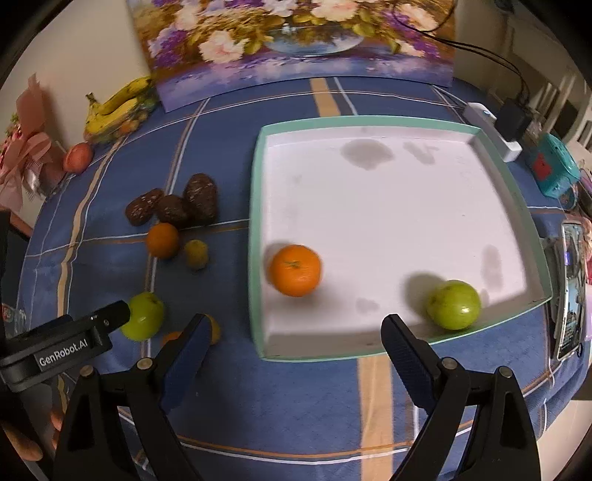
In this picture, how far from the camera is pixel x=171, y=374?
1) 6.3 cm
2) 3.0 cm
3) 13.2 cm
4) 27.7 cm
1
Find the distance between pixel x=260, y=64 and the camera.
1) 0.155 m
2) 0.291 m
2
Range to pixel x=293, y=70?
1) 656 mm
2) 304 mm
2
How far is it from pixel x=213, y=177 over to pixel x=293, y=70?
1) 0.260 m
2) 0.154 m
1
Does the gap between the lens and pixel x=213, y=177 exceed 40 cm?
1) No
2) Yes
1
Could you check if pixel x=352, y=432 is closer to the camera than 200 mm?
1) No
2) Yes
2
